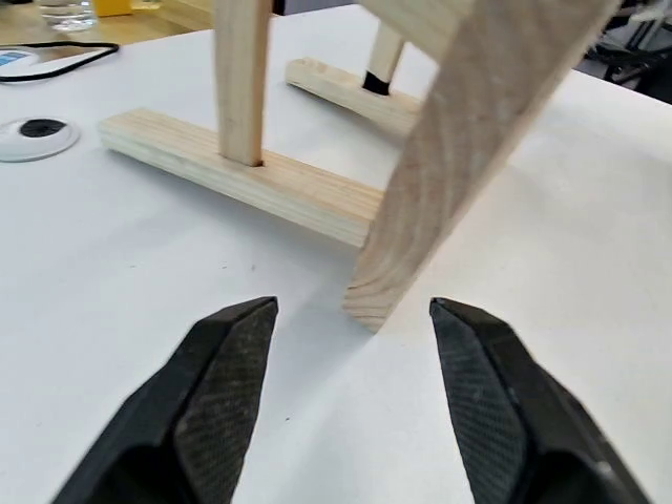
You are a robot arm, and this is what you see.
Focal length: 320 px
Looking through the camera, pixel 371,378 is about 154 millimeters away.
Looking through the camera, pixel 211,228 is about 200 millimeters away.
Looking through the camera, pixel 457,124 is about 96 millimeters away.
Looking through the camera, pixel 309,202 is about 186 millimeters away.
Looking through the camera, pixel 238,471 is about 73 millimeters away.
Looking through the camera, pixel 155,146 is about 207 millimeters away.
